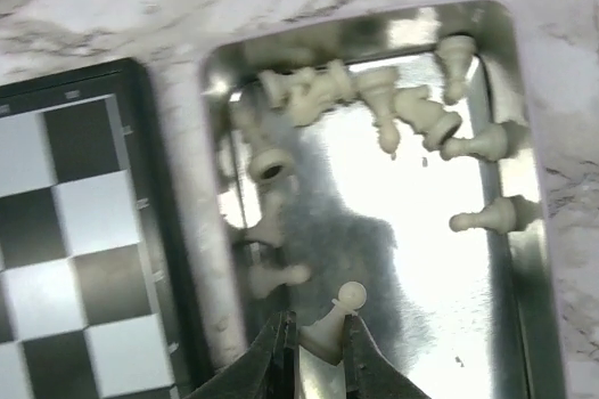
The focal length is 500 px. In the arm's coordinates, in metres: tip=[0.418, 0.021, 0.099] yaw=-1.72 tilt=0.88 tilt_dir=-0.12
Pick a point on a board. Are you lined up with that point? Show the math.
Board: pixel (16, 303)
Going straight down, the gripper lands at: (322, 324)
Offset right in the image ≈ -0.140 m
Offset up in the image ≈ 0.003 m
Image right, in the arm's axes = (cos(yaw), sin(yaw)) = (cos(-1.72), sin(-1.72)) = (-0.149, -0.989)
Image up, in the arm's axes = (-sin(yaw), cos(yaw)) = (0.989, -0.149)
Move = offset right × image right + offset up × image up = -0.140 × (-0.149, -0.989) + 0.003 × (0.989, -0.149) = (0.024, 0.138) m
Goal = tip + move = (0.418, 0.021) + (0.024, 0.138) = (0.442, 0.159) m
Length of the move = √(0.024² + 0.138²) = 0.140 m
Lined up (within 0.02 m)? 0.140 ≥ 0.02, so no
